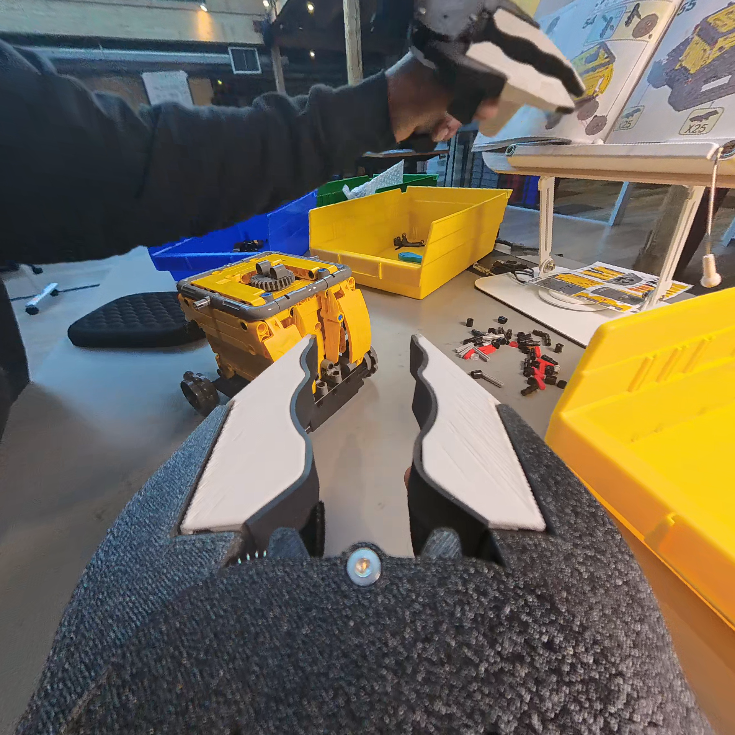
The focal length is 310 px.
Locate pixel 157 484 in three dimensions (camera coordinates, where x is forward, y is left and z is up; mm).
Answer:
(69, 47, -26)

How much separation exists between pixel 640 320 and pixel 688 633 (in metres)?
0.142

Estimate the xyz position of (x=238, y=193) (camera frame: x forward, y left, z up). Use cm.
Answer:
(31.0, 13.0, 17.5)

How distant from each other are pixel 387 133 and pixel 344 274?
0.711 ft

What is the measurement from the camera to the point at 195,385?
247 mm

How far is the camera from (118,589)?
0.052 meters

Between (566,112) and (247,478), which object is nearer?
(247,478)

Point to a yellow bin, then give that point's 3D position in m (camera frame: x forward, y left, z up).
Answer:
(401,238), at (0.653, -0.073, 0.273)

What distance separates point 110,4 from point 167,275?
704.6cm

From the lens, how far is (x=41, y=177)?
234 mm

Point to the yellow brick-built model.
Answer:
[275,314]

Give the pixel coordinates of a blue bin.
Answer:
(222, 246)

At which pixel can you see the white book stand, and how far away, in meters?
[621,159], 0.268 meters

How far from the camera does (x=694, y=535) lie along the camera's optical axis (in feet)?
0.403

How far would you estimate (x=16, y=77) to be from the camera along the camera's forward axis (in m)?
0.211

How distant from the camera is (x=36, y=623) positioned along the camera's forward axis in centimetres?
15.0

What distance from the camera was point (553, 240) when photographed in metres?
2.963

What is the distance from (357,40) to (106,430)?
6.315 meters

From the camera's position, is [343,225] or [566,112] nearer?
[566,112]

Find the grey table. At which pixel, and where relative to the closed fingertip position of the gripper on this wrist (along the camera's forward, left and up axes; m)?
(119,417), offset (0.114, 0.214, -0.058)

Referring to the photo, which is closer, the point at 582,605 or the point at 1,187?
the point at 582,605

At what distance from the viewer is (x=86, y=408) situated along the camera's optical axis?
0.278 metres
